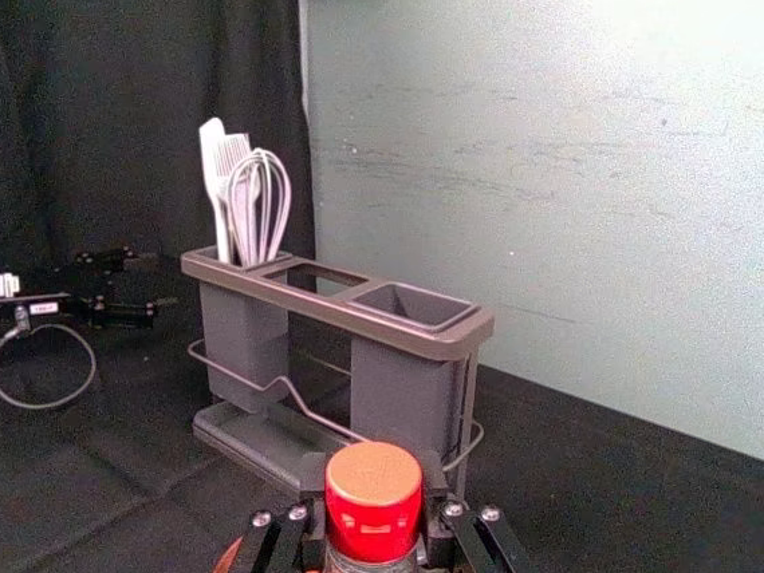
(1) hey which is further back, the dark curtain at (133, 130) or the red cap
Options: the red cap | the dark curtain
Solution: the dark curtain
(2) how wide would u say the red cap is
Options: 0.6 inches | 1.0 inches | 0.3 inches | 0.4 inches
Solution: 1.0 inches
